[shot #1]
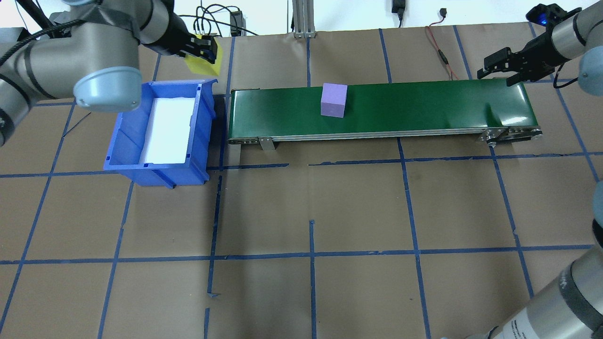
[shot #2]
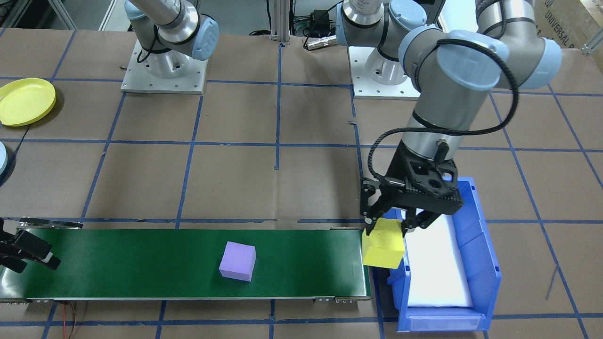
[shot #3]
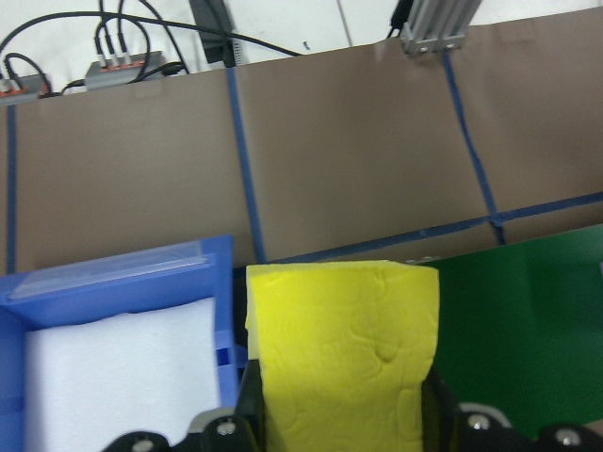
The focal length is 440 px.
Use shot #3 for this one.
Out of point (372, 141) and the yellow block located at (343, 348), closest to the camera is the yellow block located at (343, 348).
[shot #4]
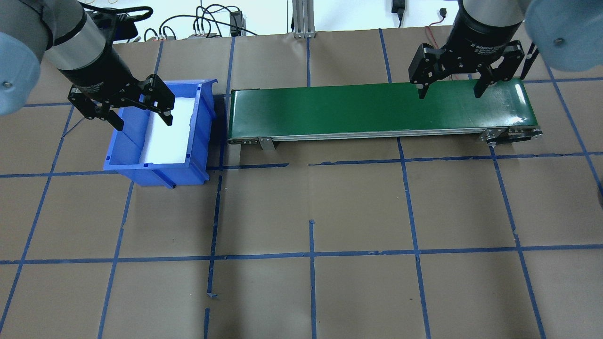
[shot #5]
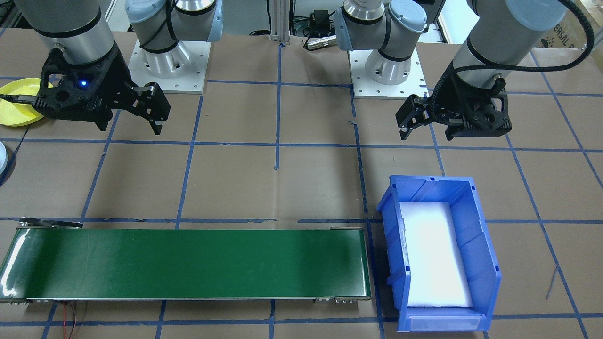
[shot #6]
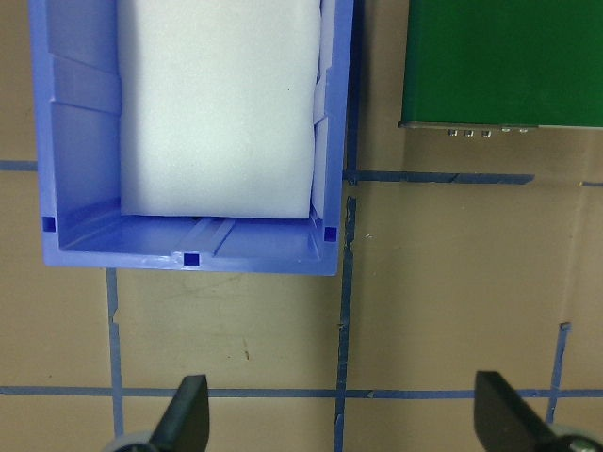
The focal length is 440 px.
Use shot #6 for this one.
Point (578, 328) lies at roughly 46.8 cm from the camera.
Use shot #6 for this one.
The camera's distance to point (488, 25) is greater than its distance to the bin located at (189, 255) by 4.6 cm.
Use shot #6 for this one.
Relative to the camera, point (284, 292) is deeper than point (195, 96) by 7.2 cm.
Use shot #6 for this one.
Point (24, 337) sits 45.5 cm from the camera.
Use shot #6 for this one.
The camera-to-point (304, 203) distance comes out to 40.1 cm.
